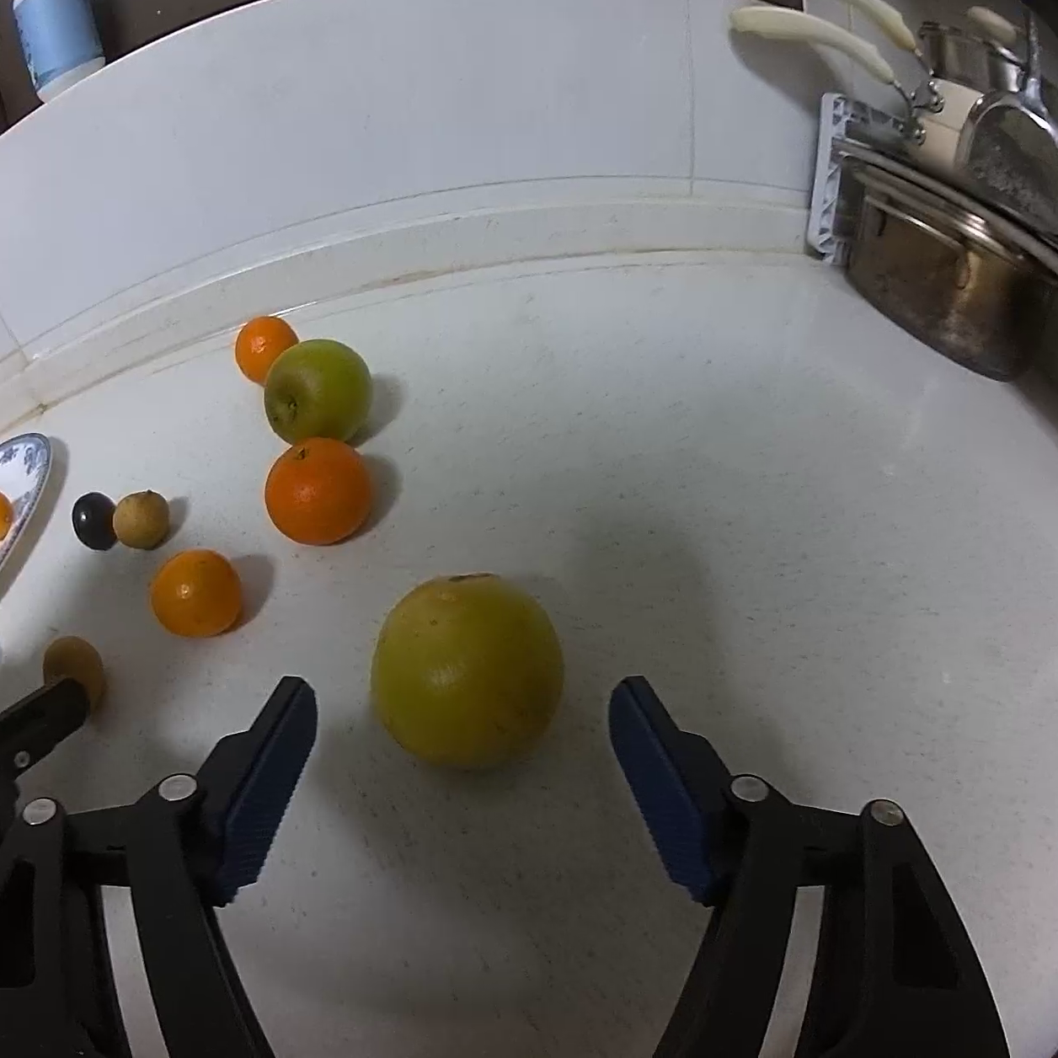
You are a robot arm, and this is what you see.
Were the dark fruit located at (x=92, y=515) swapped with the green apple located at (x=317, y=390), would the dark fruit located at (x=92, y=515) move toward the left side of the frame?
No.
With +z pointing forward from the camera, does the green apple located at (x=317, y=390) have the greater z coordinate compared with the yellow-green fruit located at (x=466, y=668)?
Yes.
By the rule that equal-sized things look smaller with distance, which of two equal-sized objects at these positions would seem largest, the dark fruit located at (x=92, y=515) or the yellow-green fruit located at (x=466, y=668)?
The yellow-green fruit.
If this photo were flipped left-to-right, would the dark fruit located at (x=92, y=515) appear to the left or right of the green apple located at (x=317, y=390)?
Right.
